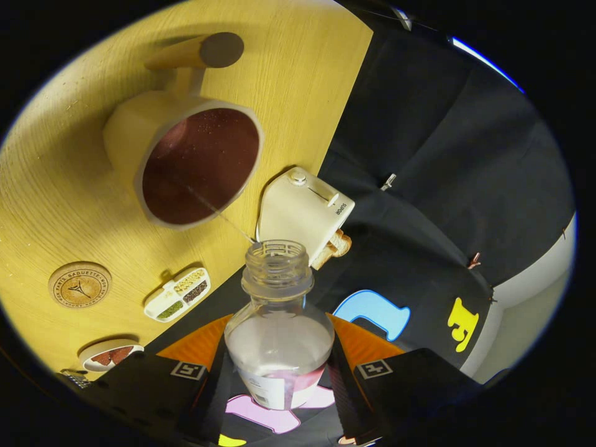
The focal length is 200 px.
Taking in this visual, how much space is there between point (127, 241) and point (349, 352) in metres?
0.244

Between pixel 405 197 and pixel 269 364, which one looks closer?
pixel 269 364

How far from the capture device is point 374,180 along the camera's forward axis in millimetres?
973

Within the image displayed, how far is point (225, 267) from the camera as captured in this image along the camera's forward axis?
1.671 feet

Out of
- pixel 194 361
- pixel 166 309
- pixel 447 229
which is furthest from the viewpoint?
pixel 447 229

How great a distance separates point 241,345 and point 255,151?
0.118 meters

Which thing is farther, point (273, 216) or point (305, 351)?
point (273, 216)

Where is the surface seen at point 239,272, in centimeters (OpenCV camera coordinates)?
(-18.0, 17.5, 59.3)

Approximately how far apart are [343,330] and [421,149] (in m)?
0.938

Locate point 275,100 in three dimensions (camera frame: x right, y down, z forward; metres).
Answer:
(-0.026, -0.193, 0.227)

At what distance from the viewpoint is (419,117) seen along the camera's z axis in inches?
25.04

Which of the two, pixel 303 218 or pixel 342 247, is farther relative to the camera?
pixel 342 247

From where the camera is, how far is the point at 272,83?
7.59 inches

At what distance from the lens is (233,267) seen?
56.5 cm

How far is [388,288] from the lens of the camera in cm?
68.5

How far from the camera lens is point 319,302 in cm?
59.3

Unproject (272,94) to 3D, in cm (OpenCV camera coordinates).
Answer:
(-2.9, -19.2, 21.1)

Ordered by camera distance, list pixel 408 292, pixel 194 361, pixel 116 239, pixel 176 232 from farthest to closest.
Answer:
pixel 408 292, pixel 176 232, pixel 116 239, pixel 194 361

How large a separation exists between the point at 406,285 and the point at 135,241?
0.872 m

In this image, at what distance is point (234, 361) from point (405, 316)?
771mm

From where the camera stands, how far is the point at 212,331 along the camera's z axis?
101 millimetres

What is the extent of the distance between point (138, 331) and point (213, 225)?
13.41 inches

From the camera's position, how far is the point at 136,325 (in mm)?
264
